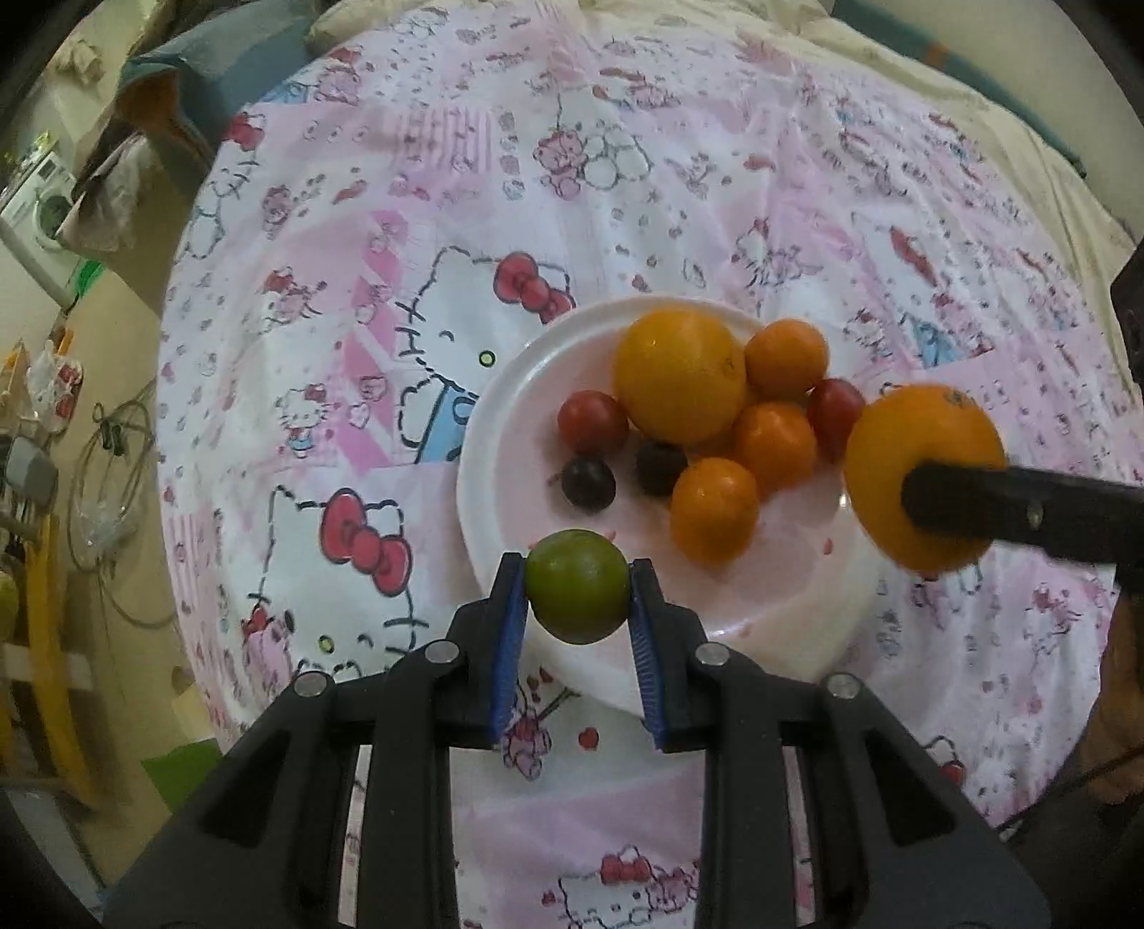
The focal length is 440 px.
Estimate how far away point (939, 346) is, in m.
0.227
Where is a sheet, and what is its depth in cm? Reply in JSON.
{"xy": [462, 179], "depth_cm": 25.5}
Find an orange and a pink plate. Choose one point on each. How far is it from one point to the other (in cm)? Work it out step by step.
Orange: at (677, 366), depth ≈ 16.8 cm
Pink plate: at (788, 604), depth ≈ 17.5 cm
Gap in the image plane ≈ 11.7 cm
Depth gap = 17.5 - 16.8 = 0.7 cm
Straight-line distance = √(gap in the image plane² + depth gap²) = √(11.7² + 0.7²) = 11.7 cm
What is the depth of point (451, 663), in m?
0.074
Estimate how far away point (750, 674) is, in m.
0.070
